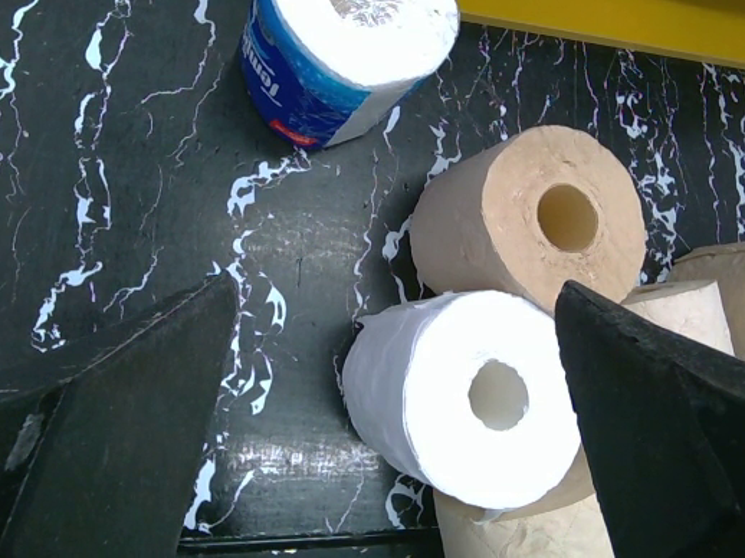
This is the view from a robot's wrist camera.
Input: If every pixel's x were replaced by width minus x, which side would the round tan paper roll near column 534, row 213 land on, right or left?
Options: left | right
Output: left
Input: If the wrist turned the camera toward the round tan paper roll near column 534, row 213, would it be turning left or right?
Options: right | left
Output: right
